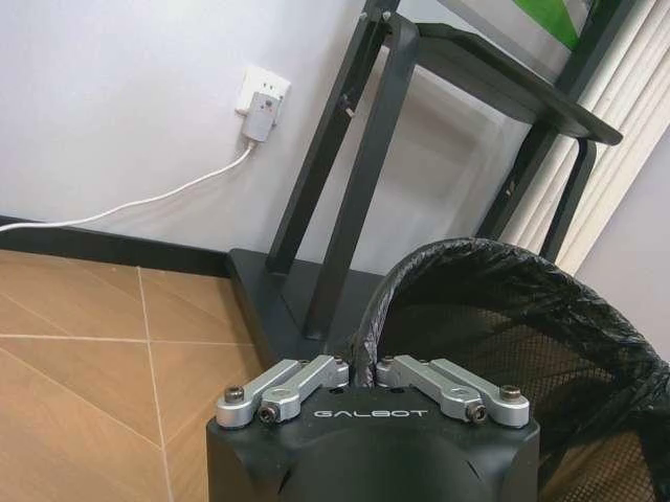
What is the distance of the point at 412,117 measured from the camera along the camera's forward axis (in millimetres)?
942

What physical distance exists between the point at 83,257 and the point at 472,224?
978mm

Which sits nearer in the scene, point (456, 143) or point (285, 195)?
point (285, 195)

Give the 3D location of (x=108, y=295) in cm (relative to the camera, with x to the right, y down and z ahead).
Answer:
(-39.3, 6.8, 70.8)

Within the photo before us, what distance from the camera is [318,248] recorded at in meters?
1.00

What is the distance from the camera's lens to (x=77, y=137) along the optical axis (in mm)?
679

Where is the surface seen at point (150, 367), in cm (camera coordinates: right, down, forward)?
(-27.2, 16.3, 60.0)

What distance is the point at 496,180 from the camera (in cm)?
115.9

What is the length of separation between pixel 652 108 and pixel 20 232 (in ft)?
4.78

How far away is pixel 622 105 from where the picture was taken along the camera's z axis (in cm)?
101.4

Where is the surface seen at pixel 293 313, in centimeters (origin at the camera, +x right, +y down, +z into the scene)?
(-7.4, 10.0, 71.9)

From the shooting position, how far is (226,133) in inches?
30.66

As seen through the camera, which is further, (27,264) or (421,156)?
(421,156)

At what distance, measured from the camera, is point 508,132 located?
1.09 m

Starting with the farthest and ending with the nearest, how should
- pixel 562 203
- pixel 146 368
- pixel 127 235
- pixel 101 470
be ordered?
pixel 562 203 > pixel 127 235 > pixel 146 368 > pixel 101 470

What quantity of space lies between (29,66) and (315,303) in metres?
0.56

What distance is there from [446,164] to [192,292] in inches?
27.01

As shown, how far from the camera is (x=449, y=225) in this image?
1.17 metres

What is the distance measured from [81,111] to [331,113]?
0.41 metres

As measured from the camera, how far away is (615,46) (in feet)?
3.11

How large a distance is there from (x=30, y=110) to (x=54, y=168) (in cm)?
9.5

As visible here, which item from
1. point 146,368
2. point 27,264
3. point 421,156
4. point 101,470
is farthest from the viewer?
point 421,156
